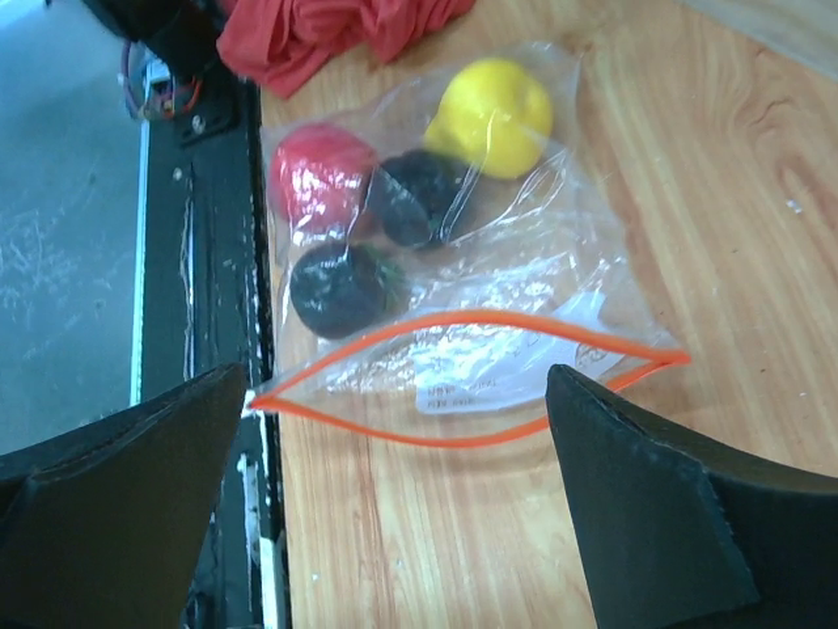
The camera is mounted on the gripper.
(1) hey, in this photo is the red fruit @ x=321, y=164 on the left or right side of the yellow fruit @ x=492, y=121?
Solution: left
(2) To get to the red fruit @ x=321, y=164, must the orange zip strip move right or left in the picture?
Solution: left
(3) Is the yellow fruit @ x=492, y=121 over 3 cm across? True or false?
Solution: true
